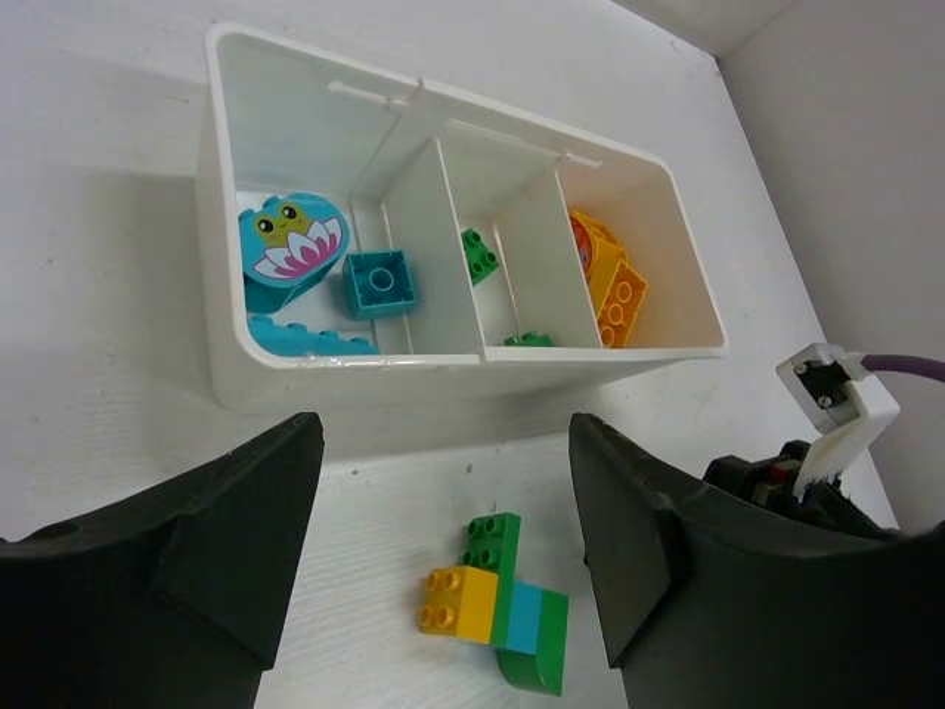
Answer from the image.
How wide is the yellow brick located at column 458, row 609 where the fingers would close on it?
3.3 centimetres
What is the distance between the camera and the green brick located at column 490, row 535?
29.9 centimetres
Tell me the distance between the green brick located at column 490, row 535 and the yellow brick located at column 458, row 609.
4.5 centimetres
